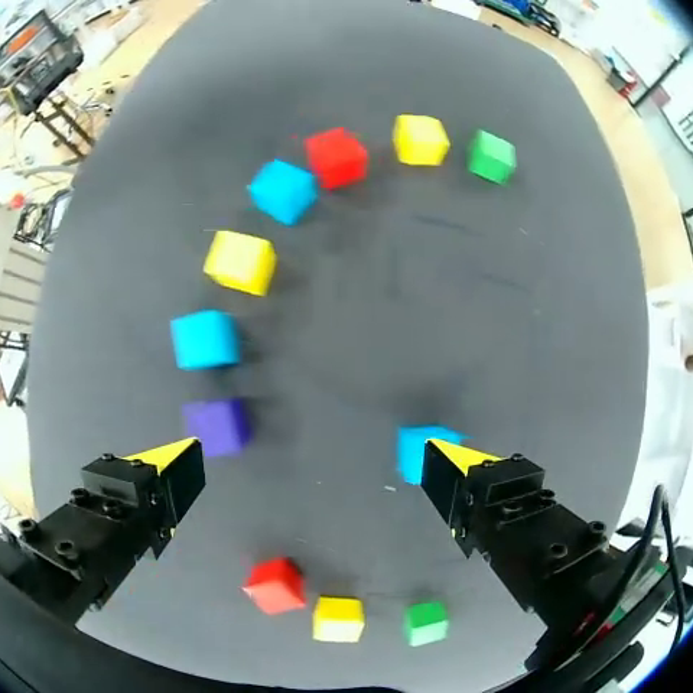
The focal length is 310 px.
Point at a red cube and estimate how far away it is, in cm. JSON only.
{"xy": [338, 159], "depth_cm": 18.4}
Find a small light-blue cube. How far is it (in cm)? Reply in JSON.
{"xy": [204, 335], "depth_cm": 17.0}
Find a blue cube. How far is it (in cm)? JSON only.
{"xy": [283, 191], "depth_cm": 18.1}
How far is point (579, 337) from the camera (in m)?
0.20
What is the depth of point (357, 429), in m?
0.19
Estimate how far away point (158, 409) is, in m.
0.20
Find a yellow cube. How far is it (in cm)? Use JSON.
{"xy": [422, 143], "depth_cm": 19.0}
